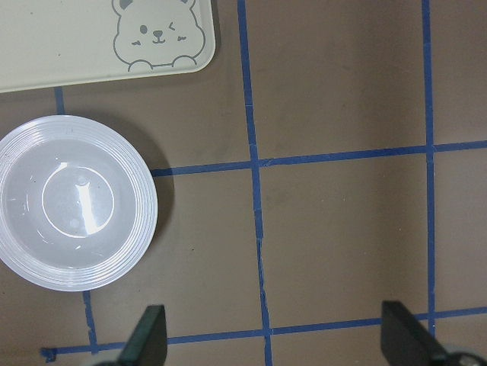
TCP correction for the plate seen at (x=78, y=197): left by 0.233 m; up by 0.010 m
gripper approach offset of the plate seen at (x=78, y=197): 0.309 m
